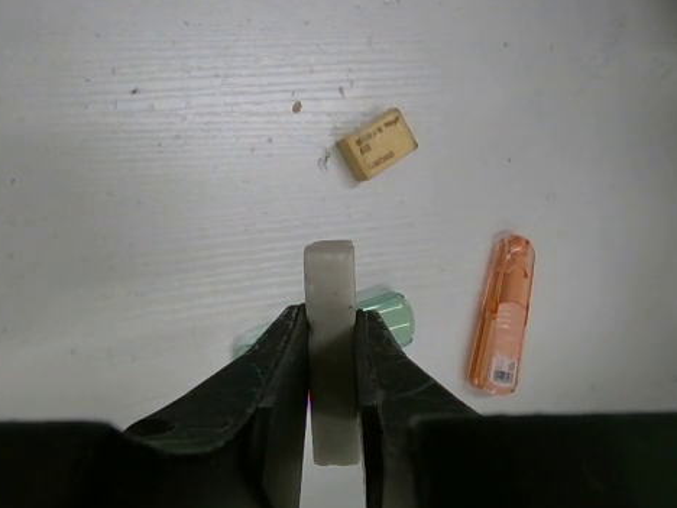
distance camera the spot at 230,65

~25.2 cm

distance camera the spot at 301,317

~13.4 cm

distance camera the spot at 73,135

~22.8 cm

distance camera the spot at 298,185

~26.5 cm

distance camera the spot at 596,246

~33.7 cm

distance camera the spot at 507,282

~29.8 cm

